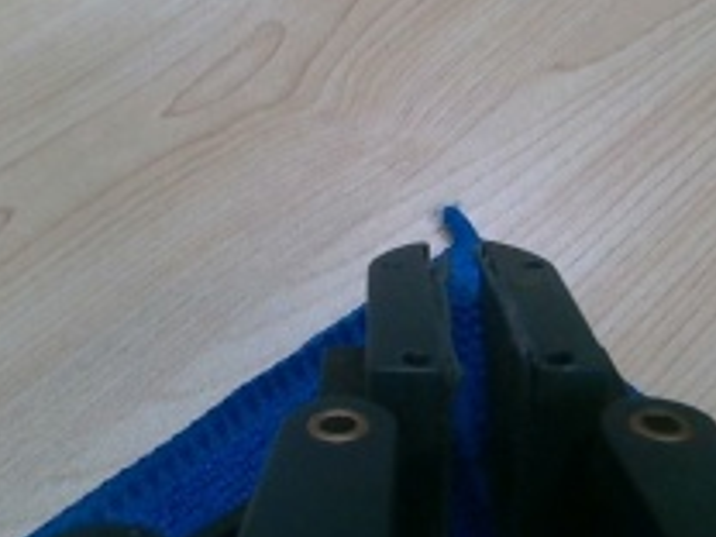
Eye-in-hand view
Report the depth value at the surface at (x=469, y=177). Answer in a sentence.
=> The photo places the surface at (x=469, y=177) at a depth of 6.5 in.
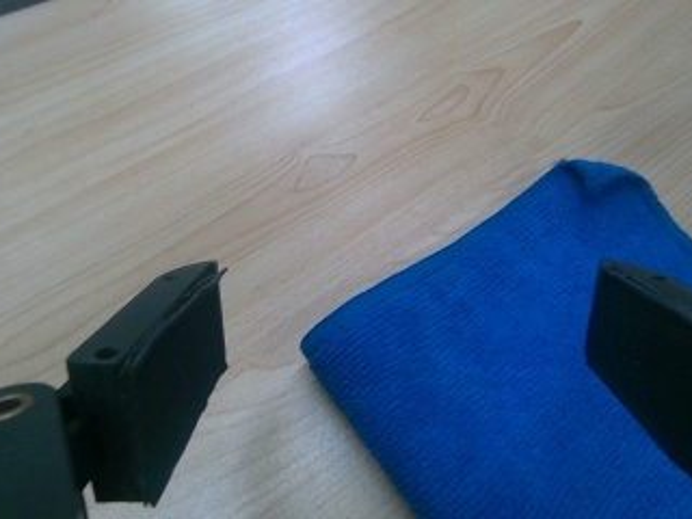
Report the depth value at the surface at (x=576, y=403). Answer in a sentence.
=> The photo places the surface at (x=576, y=403) at a depth of 5.8 in.
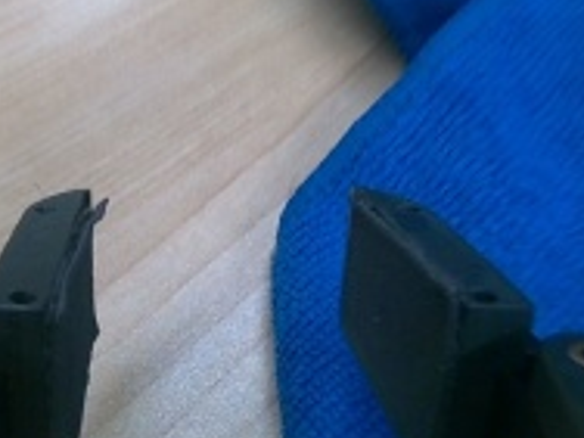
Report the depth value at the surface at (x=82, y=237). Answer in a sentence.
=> The photo places the surface at (x=82, y=237) at a depth of 3.5 in.
